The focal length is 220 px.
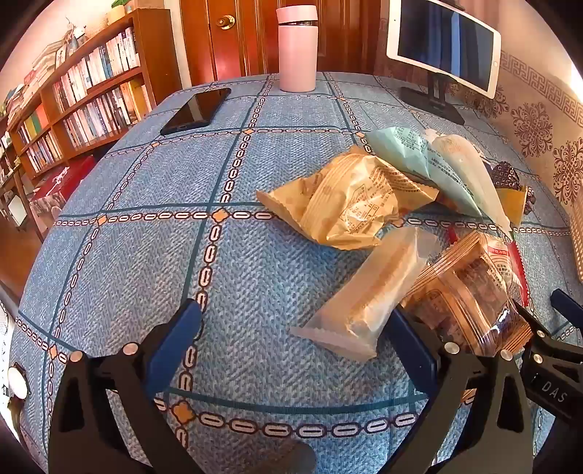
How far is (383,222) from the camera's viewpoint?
12.3cm

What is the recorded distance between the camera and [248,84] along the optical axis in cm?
36.3

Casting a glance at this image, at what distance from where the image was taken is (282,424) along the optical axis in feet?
0.251

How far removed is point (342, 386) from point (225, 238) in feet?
0.358

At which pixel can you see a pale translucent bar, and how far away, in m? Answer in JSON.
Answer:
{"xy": [371, 287], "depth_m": 0.092}

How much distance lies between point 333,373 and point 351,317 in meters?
0.033

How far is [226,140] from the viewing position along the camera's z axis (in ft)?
0.715

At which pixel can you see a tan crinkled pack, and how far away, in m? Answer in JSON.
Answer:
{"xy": [349, 204], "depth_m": 0.110}

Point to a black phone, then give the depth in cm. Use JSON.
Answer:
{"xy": [196, 109], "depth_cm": 27.5}

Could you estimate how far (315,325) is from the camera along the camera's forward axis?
94 mm

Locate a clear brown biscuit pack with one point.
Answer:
(470, 302)

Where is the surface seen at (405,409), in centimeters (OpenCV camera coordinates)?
(5.7, 8.3, 7.5)

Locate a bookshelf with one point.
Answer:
[84,95]

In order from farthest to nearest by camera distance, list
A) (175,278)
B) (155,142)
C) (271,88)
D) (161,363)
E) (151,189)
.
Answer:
(271,88) > (155,142) > (151,189) > (175,278) > (161,363)

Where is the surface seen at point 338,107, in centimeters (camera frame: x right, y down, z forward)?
(6.9, -18.5, 27.0)

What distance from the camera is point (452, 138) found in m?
0.126

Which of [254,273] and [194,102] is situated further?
[194,102]

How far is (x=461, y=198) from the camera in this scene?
0.115 meters

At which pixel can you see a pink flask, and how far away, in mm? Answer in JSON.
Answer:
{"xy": [297, 50], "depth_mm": 259}

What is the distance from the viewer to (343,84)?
1.183 feet

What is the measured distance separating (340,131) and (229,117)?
0.469 feet

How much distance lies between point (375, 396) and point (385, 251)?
7.2 centimetres

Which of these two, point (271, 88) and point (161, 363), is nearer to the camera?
point (161, 363)
